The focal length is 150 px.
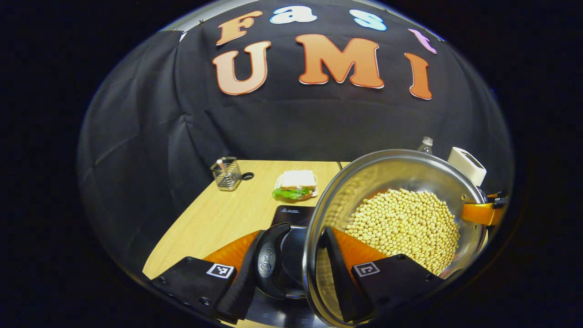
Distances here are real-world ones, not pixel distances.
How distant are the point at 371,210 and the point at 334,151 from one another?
1.592 feet

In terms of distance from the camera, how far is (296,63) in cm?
44.4

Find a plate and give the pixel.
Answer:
(278, 183)

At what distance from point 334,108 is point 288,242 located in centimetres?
54.5

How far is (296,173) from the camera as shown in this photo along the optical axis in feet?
1.60

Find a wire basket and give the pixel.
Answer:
(226, 173)

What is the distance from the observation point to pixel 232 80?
0.51m

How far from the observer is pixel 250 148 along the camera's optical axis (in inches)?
28.31

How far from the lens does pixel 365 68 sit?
15.40 inches

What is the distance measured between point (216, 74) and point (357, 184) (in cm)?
76.1

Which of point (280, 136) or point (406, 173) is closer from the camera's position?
point (406, 173)

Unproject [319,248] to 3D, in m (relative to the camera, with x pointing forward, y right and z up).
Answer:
(0.111, 0.026, -0.088)

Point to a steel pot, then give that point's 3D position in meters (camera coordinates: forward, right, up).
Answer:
[396,168], at (0.182, 0.163, -0.006)

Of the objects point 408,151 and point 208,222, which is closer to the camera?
point 408,151

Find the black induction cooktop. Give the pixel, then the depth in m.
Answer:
(291, 213), 0.347 m

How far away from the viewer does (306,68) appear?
0.45m

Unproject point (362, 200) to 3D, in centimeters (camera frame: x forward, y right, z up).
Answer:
(19.4, 10.7, -6.0)

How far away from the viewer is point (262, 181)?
53.3 centimetres

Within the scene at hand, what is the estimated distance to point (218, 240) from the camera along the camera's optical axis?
291 millimetres

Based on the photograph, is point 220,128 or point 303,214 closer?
point 303,214

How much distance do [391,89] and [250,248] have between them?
2.302 feet
